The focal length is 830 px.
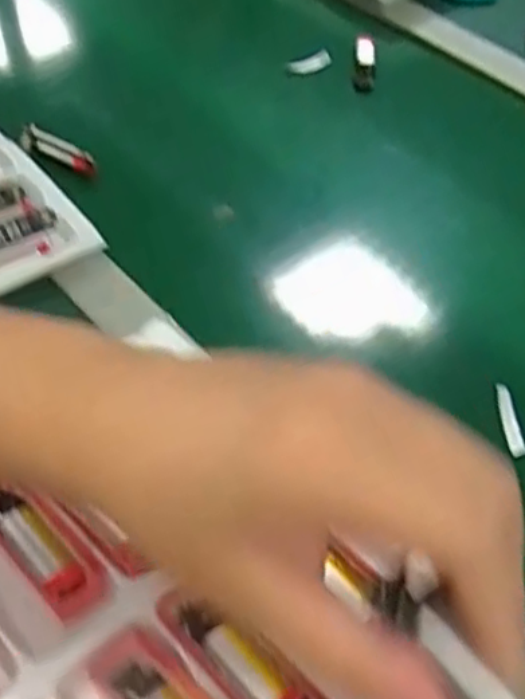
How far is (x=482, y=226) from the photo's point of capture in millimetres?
979

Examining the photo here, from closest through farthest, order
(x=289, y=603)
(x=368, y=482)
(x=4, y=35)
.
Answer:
(x=368, y=482) → (x=289, y=603) → (x=4, y=35)

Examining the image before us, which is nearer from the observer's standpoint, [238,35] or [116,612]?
[116,612]

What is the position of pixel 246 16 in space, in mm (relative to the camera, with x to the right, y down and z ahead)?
(-28, -585, 1449)

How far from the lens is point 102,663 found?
339 millimetres

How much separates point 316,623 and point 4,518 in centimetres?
20.7

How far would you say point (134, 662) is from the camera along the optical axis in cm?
33.9

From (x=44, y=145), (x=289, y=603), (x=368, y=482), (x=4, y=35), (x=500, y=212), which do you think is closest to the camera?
(x=368, y=482)

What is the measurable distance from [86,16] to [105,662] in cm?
135.4

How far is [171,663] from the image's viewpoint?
1.108 ft

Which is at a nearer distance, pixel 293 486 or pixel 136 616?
pixel 293 486

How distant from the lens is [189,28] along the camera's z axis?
1.510m

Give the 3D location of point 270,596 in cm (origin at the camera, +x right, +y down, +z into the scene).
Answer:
(0.2, 6.6, 22.4)

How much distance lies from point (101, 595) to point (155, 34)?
1.342 metres

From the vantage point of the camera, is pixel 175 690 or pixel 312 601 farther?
pixel 175 690

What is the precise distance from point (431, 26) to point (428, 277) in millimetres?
342

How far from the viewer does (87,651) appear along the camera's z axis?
1.125ft

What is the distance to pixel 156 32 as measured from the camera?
150.1 cm

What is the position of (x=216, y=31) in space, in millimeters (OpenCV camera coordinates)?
(-83, -576, 1491)

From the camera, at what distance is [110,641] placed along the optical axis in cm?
34.3

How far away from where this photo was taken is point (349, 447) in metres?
0.200

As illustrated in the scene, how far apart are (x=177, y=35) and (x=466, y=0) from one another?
0.772 m

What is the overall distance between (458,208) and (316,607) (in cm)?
87.9
